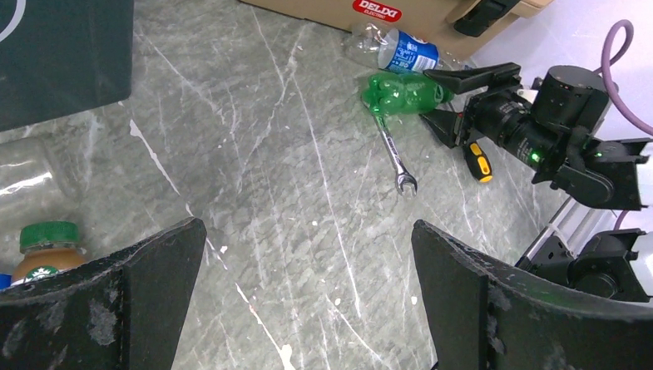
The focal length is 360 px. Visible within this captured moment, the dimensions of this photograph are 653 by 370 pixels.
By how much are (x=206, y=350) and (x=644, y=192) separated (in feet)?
1.524

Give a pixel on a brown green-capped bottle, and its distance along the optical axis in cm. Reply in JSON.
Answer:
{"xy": [45, 252], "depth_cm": 28.2}

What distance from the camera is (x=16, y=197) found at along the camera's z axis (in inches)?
10.95

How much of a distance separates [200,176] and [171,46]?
178mm

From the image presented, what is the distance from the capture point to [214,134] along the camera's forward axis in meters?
0.425

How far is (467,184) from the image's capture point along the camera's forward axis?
56.7 centimetres

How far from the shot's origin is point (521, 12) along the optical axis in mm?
505

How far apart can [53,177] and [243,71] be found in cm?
25.6

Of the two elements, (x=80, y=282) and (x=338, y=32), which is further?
(x=338, y=32)

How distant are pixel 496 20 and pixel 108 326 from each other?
0.587 m

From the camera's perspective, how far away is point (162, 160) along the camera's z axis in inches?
15.35

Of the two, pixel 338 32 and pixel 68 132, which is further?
pixel 338 32

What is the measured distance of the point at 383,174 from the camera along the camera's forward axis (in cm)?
50.7

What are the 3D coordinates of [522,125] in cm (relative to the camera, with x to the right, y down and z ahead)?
(24.5, -7.5, 44.7)

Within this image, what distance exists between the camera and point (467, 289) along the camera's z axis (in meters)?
0.094

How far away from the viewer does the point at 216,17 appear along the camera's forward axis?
19.18 inches

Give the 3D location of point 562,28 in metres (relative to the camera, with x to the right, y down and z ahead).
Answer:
(0.408, -0.270, 0.617)

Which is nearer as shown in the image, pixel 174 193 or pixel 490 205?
pixel 174 193
